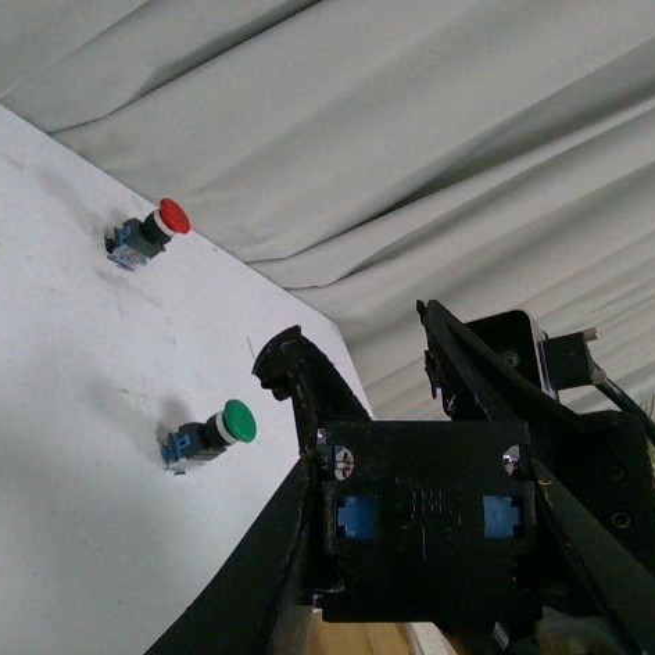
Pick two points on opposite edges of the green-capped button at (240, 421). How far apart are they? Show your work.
Physical span ≈ 3.3 cm
Edge pixels: (240, 401), (240, 440)
Span in pixels = 440 - 401 = 39 px
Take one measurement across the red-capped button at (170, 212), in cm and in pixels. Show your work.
Physical span ≈ 3.7 cm
Edge pixels: (159, 202), (189, 231)
Span in pixels = √((189 - 159)² + (231 - 202)²) = 42 px
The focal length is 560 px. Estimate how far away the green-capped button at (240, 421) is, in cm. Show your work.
Depth = focal length × physical span / span in pixels = 560 × 3.3 / 39 = 47.4 cm
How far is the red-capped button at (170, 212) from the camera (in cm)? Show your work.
Depth = focal length × physical span / span in pixels = 560 × 3.7 / 42 = 49.3 cm
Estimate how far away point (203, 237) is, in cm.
72.2
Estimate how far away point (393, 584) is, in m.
0.079
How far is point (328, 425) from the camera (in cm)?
8.7
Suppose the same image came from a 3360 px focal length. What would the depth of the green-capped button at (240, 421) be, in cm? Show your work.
Depth = focal length × physical span / span in pixels = 3360 × 3.3 / 39 = 284.3 cm
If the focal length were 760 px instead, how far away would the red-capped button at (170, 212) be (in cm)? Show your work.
Depth = focal length × physical span / span in pixels = 760 × 3.7 / 42 = 67.0 cm
